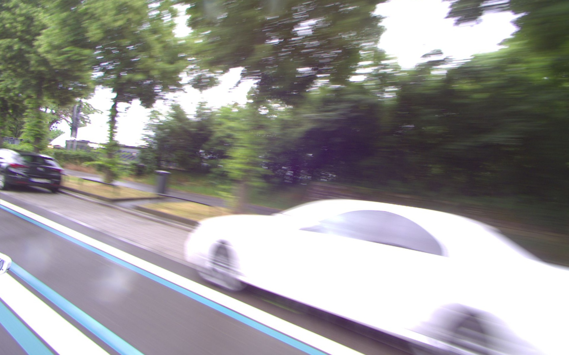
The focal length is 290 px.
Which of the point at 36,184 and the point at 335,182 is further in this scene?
the point at 335,182

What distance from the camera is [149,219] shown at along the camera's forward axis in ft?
28.7

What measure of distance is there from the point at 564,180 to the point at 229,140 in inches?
585

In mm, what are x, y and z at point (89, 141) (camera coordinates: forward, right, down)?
(29243, -19668, -4256)

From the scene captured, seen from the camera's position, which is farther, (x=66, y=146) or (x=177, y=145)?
(x=66, y=146)

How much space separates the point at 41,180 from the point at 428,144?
15214 mm

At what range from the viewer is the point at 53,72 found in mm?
16600

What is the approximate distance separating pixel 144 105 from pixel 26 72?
9044 millimetres

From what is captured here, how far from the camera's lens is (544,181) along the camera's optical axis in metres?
10.5

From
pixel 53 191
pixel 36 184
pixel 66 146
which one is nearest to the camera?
pixel 36 184

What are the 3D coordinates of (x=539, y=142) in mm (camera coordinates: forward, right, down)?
(9420, 8183, -1333)

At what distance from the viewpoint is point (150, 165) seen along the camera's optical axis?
20297 mm

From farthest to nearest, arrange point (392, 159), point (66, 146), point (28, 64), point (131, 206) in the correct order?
1. point (66, 146)
2. point (28, 64)
3. point (392, 159)
4. point (131, 206)

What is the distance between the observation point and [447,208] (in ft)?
35.0

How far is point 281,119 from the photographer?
1517 centimetres

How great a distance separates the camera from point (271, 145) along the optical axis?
58.8 ft

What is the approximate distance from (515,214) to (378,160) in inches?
213

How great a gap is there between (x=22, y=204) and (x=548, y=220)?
1567 cm

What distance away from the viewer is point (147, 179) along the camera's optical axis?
19843mm

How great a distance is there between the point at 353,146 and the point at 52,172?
42.1 ft

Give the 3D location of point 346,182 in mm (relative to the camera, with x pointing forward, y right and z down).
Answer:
(13439, 2811, -115)

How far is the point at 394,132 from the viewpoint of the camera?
44.7 ft

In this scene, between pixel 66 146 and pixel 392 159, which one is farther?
pixel 66 146
